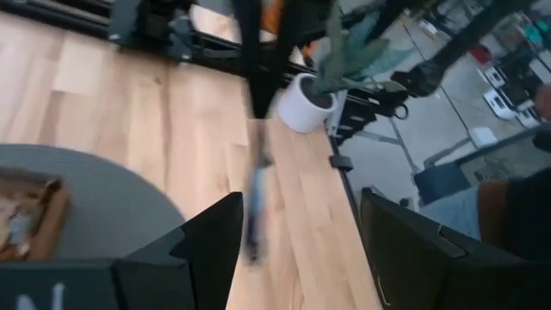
How much farther point column 417, row 106 is than point column 269, row 213 from the camera: 2.7m.
As the crow flies, point column 417, row 106 to point column 362, row 145 is 1.4m.
In the comparison between point column 362, row 145 and point column 506, row 55, the closer to the camera is point column 362, row 145.
The scene depth at point column 510, row 43 is 4.2m.
Along the camera's viewing axis, point column 436, row 149 is 2.8m out.
Point column 430, row 111 lies at roughly 3.3m from the camera.
